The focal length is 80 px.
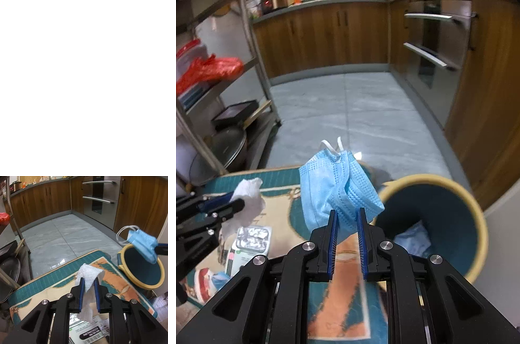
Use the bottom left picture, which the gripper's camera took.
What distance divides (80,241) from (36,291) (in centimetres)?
65.3

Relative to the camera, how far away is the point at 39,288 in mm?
259

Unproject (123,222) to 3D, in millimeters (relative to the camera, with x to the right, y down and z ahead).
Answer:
(334, -329, 585)

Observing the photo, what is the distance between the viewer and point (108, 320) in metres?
0.17

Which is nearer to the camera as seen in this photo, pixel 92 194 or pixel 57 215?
pixel 92 194

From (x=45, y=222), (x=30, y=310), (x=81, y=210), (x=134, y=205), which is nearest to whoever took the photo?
(x=30, y=310)

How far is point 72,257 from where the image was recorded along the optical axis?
672 mm

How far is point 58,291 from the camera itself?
259 millimetres

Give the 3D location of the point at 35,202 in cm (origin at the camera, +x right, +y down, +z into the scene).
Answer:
(-81.9, -94.5, 90.4)

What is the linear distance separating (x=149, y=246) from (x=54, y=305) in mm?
184

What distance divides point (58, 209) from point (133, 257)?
1.45 meters

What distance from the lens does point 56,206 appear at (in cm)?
116.3

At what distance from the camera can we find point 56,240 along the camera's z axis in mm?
838

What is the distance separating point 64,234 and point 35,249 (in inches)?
14.91

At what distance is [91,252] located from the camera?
0.37m

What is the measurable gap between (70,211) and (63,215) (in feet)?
0.51

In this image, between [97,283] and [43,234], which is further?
[43,234]

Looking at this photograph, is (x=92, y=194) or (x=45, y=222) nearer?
(x=92, y=194)

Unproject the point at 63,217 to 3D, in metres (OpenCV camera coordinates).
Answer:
(-0.385, -0.774, 1.312)

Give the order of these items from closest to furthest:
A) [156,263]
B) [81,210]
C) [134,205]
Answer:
1. [156,263]
2. [134,205]
3. [81,210]

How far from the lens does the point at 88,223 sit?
109.2 centimetres

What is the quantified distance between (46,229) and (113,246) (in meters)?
0.95

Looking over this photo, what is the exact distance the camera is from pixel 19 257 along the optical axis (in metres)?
0.54
